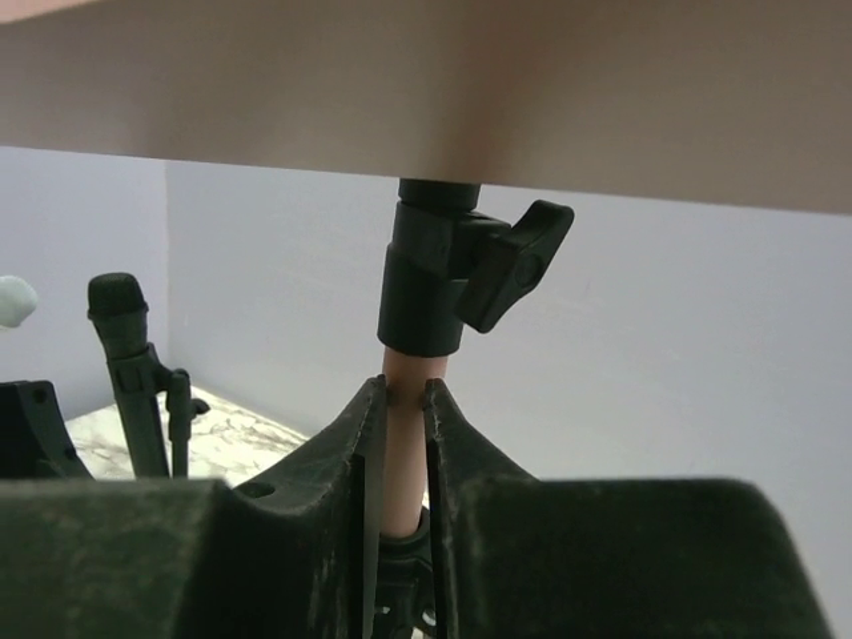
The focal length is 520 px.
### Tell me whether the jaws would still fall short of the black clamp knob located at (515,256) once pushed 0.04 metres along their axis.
No.

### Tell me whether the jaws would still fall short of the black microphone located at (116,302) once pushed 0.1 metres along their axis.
Yes.

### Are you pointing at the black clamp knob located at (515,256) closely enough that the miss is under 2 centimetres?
No.

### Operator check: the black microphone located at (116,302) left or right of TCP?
Left.

